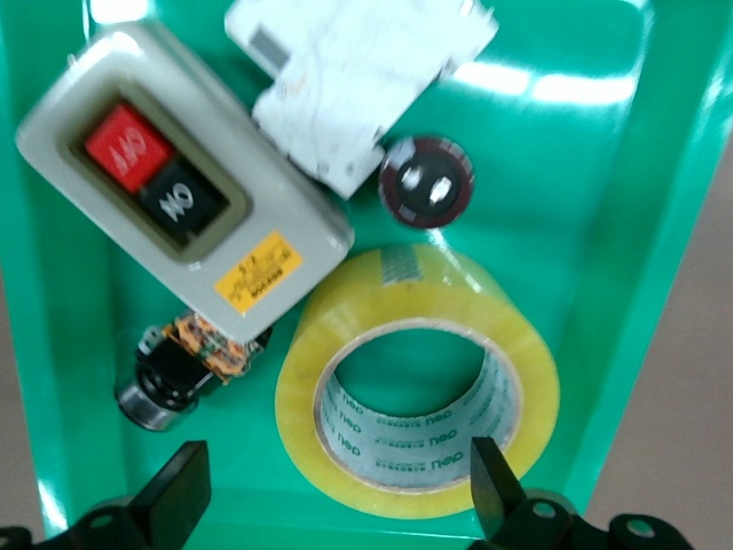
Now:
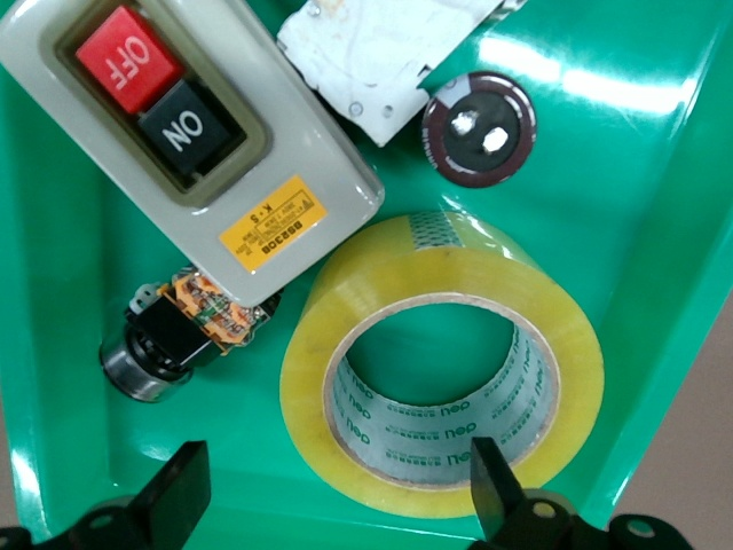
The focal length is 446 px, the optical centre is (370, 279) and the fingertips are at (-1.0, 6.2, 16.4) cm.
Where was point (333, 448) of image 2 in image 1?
[326, 461]
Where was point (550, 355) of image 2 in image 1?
[510, 367]
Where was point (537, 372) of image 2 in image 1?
[503, 382]
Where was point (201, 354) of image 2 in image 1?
[204, 385]
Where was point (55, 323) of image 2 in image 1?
[74, 367]
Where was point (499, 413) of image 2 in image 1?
[476, 419]
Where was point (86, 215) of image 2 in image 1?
[95, 269]
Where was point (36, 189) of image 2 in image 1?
[52, 251]
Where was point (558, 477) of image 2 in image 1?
[529, 474]
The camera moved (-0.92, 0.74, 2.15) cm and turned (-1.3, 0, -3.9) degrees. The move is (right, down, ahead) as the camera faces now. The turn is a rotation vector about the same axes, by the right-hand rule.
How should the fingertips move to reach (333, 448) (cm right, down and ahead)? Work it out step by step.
In image 1: (326, 461)
Lens distortion: small
Without the rotation = (326, 461) rotated by (1.3, 0, 3.9) degrees = (315, 446)
Parallax in x = 315 - 333 = -18 px
Pixels from centre = 315 - 370 = -55 px
Depth = (focal length * move right - pixels from centre * move ahead) / parallax = (446 * (-0.92) - (-55) * 2.15) / (-18) = (-410.32 - (-118.25)) / (-18) = -292.07 / (-18) = 16.2 cm
Right of the camera = (x - centre x) * depth / focal length = (333 - 370) * 16.2 / 446 = -1.3 cm
Down from the camera = (y - centre y) * depth / focal length = (448 - 279) * 16.2 / 446 = 6.1 cm
Offset = (right, down, depth) - fingertips = (-1.3, 6.1, 16.2) - (-1.0, 6.2, 16.4) = (-0.3, -0.1, -0.2) cm
Would closing now pinch that exact spot? yes
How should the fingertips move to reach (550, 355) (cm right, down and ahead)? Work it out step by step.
In image 1: (510, 367)
Lens distortion: small
Without the rotation = (510, 367) rotated by (1.3, 0, 3.9) degrees = (503, 366)
Parallax in x = 503 - 550 = -47 px
Pixels from centre = 503 - 370 = 133 px
Depth = (focal length * move right - pixels from centre * move ahead) / parallax = (446 * (-0.92) - 133 * 2.15) / (-47) = (-410.32 - 285.95) / (-47) = -696.27 / (-47) = 14.8 cm
Right of the camera = (x - centre x) * depth / focal length = (550 - 370) * 14.8 / 446 = 6.0 cm
Down from the camera = (y - centre y) * depth / focal length = (355 - 279) * 14.8 / 446 = 2.5 cm
Offset = (right, down, depth) - fingertips = (6.0, 2.5, 14.8) - (-1.0, 6.2, 16.4) = (7.0, -3.7, -1.6) cm
Would closing now pinch that exact spot? no
